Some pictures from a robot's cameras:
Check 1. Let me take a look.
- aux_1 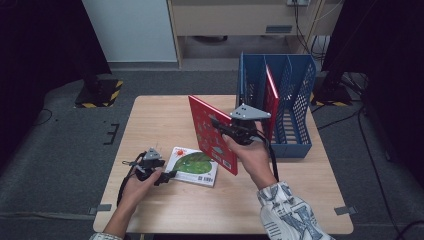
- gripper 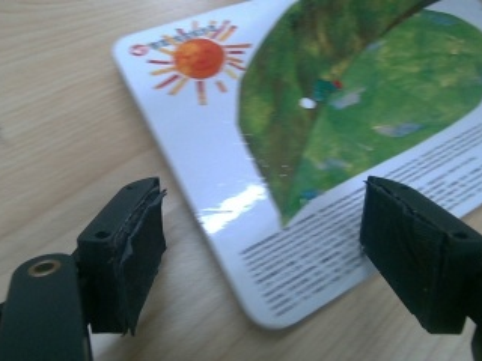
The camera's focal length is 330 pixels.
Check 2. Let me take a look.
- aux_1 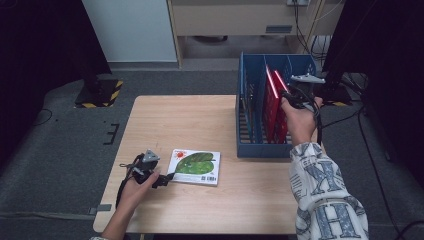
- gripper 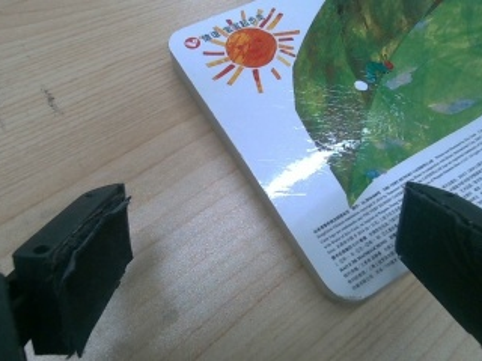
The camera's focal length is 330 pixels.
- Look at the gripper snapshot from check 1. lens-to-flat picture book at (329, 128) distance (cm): 13
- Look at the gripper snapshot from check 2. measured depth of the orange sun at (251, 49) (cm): 14
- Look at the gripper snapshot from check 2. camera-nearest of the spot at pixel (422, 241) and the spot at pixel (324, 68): spot at pixel (422, 241)
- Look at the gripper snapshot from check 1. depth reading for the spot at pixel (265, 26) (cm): 15
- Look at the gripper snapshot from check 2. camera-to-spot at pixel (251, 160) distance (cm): 12
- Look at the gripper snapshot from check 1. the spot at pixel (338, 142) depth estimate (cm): 13
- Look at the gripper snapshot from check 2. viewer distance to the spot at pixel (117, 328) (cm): 10
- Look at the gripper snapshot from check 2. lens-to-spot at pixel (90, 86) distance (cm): 14
